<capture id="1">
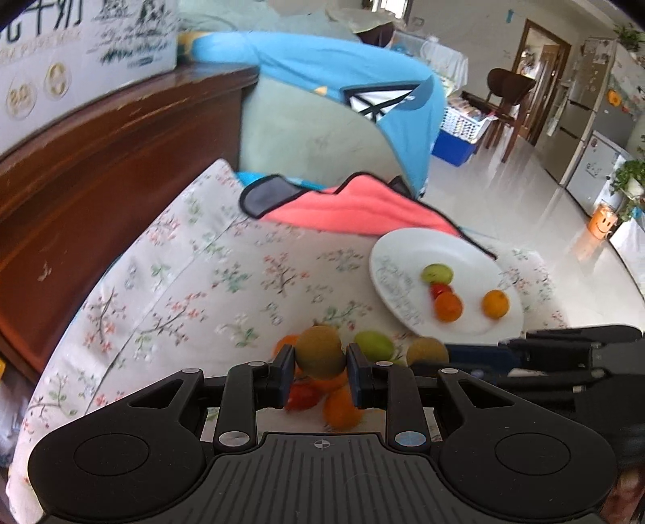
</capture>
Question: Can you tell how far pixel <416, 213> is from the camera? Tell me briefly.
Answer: Roughly 40.6 cm from the viewpoint.

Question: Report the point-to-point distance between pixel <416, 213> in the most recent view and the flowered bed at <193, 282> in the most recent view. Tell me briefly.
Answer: approx 30.4 cm

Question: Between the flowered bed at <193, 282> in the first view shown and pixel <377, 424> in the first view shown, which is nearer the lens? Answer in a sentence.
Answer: That's pixel <377, 424> in the first view shown.

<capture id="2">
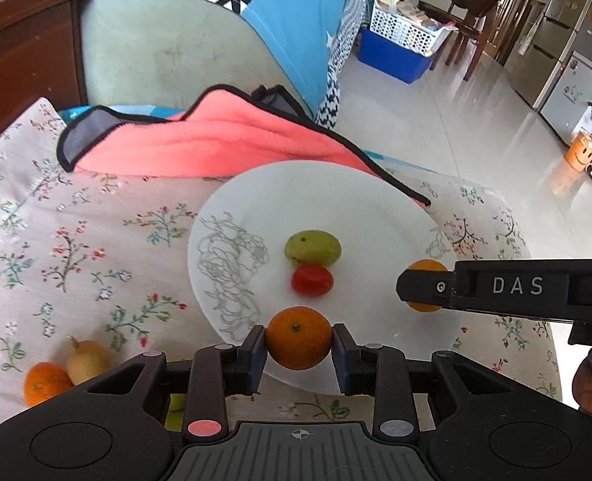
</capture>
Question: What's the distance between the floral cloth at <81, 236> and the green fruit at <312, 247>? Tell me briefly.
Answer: ~17.4 cm

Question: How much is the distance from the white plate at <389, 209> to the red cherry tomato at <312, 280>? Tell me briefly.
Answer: Just about 11.6 cm.

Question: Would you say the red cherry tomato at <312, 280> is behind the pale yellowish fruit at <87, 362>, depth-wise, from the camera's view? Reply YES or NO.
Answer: YES.

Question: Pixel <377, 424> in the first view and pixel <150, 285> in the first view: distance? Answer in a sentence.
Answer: The distance is about 24.7 cm.

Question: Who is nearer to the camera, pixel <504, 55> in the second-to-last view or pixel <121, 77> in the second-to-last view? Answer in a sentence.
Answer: The nearer one is pixel <121, 77> in the second-to-last view.

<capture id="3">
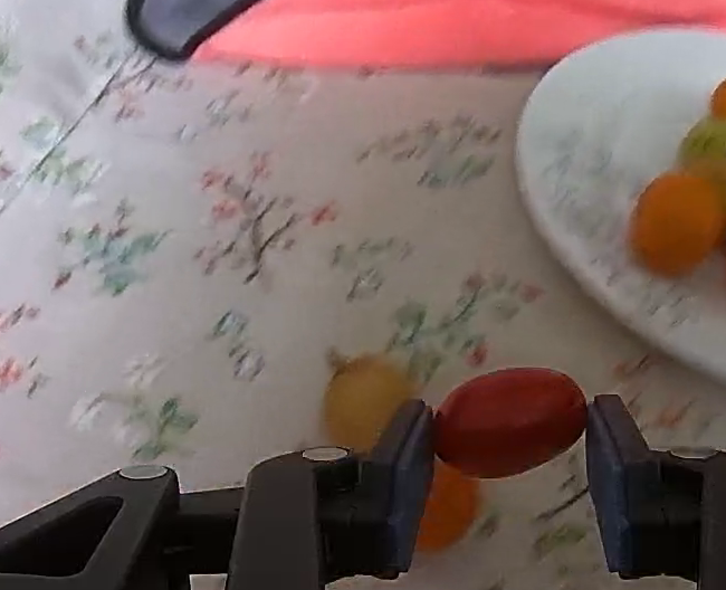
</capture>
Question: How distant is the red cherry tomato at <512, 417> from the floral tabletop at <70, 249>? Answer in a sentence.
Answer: It's about 19.6 cm.

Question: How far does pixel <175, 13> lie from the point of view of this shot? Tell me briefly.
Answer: About 35.8 cm.

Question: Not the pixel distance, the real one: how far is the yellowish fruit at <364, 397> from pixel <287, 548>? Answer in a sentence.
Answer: I get 13.9 cm.

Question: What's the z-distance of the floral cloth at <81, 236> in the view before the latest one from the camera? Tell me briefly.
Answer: 21.1 cm or so.

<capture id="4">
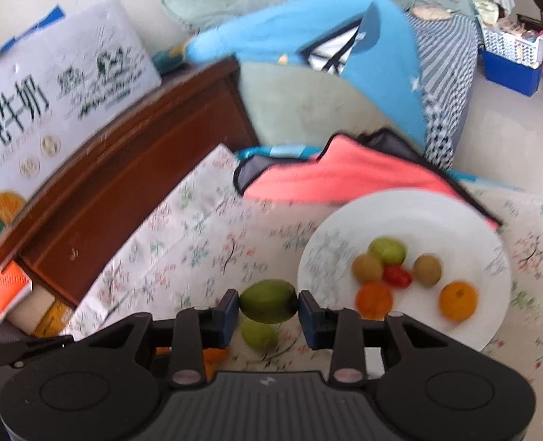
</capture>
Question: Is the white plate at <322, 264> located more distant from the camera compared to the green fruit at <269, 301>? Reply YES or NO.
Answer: YES.

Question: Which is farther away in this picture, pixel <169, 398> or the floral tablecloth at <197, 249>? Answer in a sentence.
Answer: The floral tablecloth at <197, 249> is further away.

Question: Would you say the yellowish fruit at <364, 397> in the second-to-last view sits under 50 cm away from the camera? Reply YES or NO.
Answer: YES.

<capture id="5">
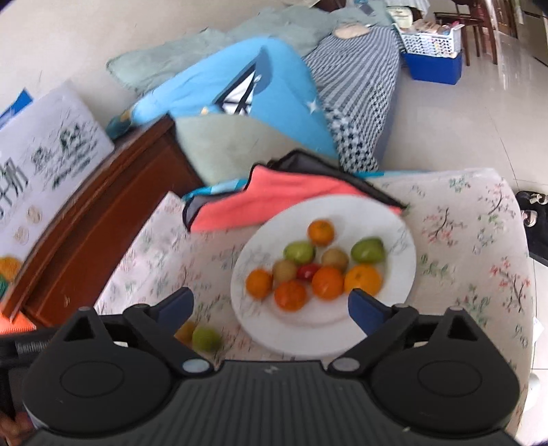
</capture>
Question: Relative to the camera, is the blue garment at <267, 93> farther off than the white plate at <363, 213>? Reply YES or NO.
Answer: YES.

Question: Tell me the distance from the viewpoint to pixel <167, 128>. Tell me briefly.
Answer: Around 46.2 cm.

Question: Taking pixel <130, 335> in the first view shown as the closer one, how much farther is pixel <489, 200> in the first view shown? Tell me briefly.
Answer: About 118.0 cm.

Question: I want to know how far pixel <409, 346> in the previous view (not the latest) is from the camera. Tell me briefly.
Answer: Roughly 6.4 cm from the viewpoint.

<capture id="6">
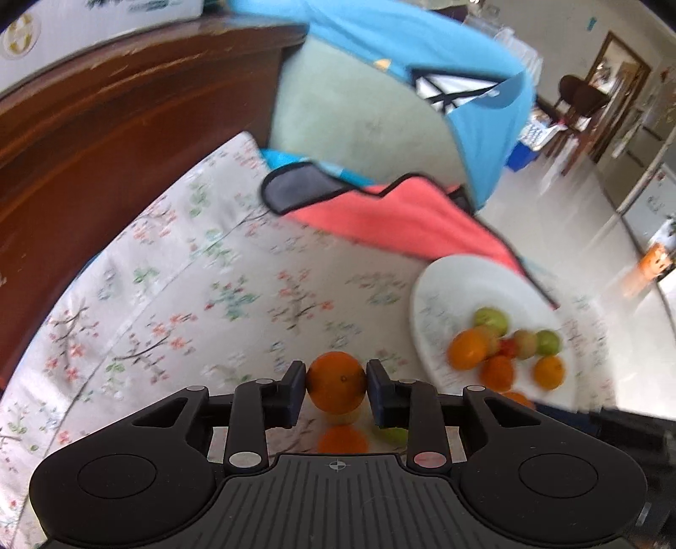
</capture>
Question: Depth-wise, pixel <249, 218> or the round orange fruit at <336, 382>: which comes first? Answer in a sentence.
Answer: The round orange fruit at <336, 382> is closer to the camera.

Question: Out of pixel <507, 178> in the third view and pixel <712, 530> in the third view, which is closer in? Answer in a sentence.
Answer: The nearer one is pixel <712, 530> in the third view.

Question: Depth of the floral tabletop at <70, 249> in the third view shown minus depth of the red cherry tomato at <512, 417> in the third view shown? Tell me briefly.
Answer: 14.4 cm behind.

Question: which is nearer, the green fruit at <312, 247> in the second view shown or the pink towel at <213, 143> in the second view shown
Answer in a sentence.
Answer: It's the green fruit.

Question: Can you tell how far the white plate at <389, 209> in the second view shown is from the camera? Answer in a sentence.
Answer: It's roughly 28.0 cm from the lens.

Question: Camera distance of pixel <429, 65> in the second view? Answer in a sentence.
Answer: It's 149.2 cm away.

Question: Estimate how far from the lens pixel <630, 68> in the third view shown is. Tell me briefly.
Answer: About 33.6 cm.

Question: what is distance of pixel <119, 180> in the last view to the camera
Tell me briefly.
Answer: About 19.0 cm.

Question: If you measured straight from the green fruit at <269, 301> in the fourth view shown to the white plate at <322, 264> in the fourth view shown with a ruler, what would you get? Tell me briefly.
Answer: Around 13.5 cm.

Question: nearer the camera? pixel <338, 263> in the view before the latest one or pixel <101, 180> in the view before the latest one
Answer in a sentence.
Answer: Pixel <338, 263> in the view before the latest one is the nearer one.

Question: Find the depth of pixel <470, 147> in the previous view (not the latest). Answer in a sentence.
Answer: It's about 71.3 cm away.

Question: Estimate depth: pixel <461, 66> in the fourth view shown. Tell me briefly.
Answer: Roughly 62.6 cm from the viewpoint.

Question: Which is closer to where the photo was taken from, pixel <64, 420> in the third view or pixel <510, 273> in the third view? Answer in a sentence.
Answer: Pixel <64, 420> in the third view is closer to the camera.

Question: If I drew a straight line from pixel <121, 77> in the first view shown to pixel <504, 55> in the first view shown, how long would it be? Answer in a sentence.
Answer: It comes to 477.0 cm.

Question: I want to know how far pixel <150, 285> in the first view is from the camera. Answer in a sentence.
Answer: The camera is 26.7 cm from pixel <150, 285> in the first view.

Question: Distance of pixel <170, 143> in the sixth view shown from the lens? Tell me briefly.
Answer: About 22.6 cm from the camera.

